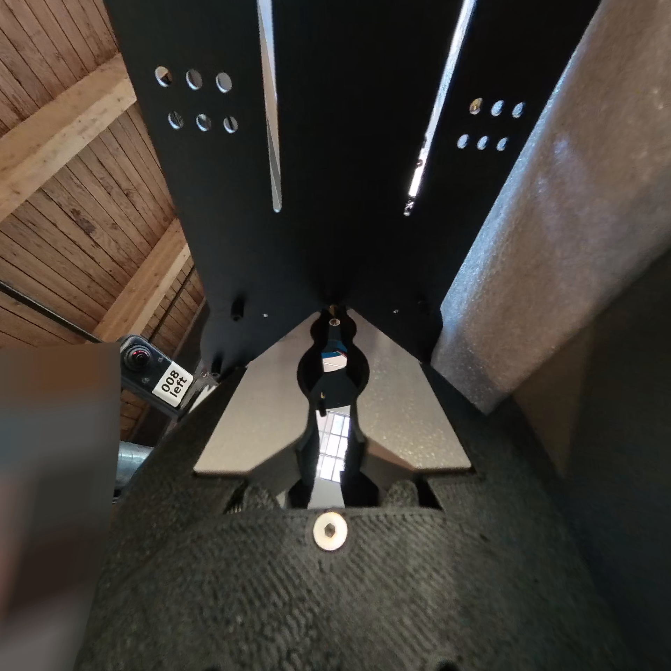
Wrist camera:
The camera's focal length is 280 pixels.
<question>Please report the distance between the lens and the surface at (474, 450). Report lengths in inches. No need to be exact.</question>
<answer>Roughly 3 inches from the viewpoint.</answer>
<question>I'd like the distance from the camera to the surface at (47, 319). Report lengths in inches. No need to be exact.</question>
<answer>The camera is 81 inches from the surface at (47, 319).</answer>
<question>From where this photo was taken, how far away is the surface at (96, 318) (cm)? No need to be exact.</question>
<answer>243 centimetres, roughly.</answer>
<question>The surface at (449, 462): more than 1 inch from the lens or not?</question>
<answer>yes</answer>
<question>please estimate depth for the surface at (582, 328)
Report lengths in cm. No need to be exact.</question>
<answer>It's about 7 centimetres away.</answer>
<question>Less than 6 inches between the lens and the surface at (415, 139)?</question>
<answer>yes</answer>
